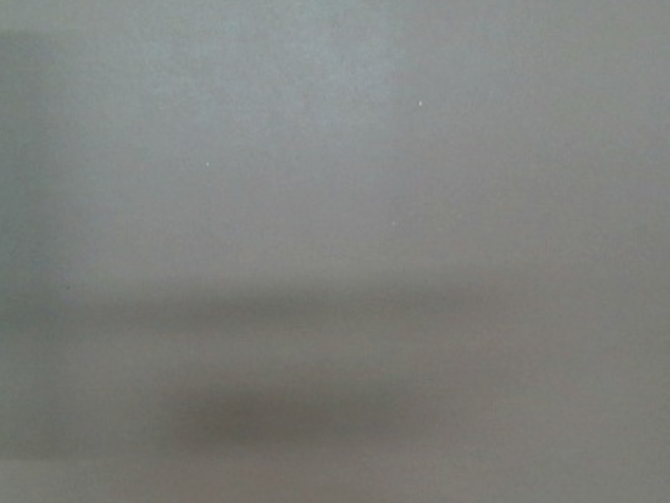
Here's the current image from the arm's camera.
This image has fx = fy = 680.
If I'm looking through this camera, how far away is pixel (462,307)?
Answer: About 53.7 cm
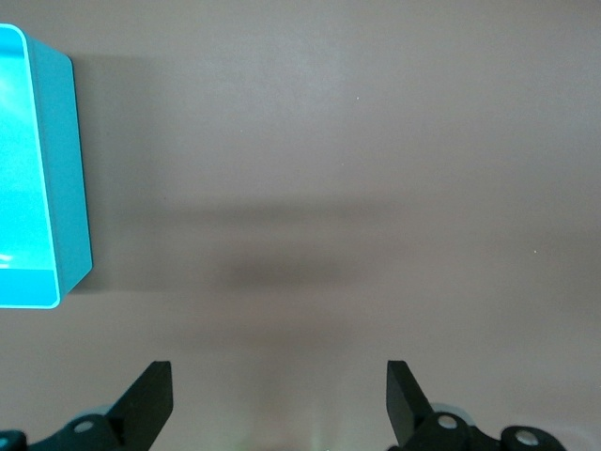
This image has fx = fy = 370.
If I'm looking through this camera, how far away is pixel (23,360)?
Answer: About 56.6 cm
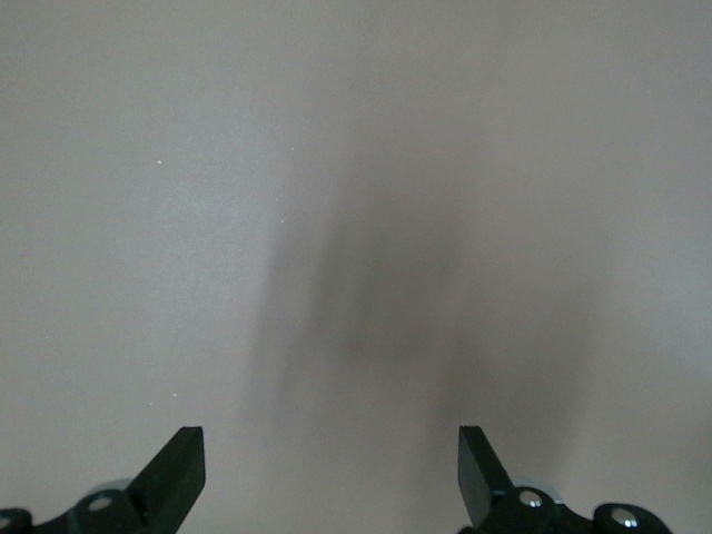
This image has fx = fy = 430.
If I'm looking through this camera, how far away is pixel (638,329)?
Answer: About 35.5 cm
